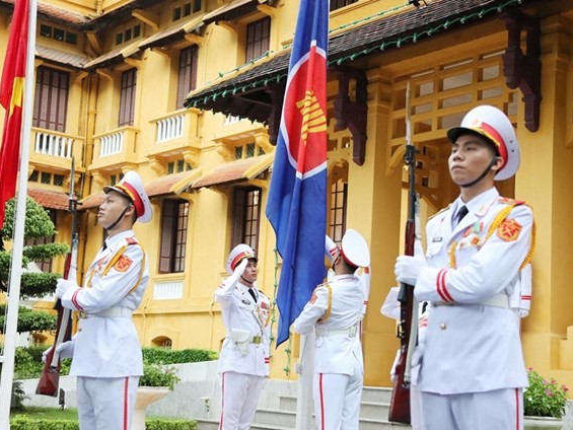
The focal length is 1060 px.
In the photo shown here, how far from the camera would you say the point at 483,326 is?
501 cm

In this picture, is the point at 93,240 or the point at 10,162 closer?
the point at 10,162

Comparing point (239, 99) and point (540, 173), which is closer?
point (540, 173)

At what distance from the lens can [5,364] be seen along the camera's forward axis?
10.3 metres

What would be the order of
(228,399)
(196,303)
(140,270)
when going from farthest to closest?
(196,303), (228,399), (140,270)

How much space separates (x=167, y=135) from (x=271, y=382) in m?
9.66

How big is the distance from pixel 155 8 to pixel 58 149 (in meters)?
4.39

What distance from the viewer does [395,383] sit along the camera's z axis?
546 cm

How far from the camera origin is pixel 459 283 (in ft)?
16.2

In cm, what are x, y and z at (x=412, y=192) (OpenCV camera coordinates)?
(67, -12, 562)

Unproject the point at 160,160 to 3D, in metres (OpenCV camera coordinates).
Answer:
(-2.92, -1.26, 24.53)

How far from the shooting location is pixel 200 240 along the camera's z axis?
23.0m

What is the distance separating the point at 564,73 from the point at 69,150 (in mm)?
17330

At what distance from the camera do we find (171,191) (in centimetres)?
2283

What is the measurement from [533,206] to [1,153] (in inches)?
228

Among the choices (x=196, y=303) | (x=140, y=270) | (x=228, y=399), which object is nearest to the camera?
(x=140, y=270)

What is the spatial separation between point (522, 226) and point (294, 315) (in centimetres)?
327

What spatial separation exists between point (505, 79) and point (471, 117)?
6.97 meters

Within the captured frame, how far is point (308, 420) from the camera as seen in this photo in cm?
802

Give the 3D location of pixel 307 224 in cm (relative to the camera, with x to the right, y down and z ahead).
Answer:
(16, 7, 809)

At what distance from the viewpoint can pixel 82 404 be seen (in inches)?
290

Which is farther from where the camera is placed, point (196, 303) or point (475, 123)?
point (196, 303)

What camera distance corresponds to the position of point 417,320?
5379 mm
